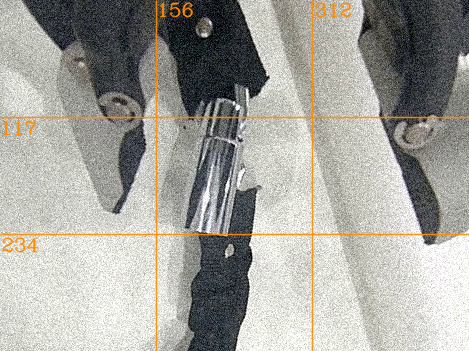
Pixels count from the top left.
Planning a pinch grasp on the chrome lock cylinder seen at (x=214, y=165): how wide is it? 0.019 meters
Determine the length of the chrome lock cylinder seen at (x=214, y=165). 0.049 meters
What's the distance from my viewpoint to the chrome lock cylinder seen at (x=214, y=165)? 0.137 meters
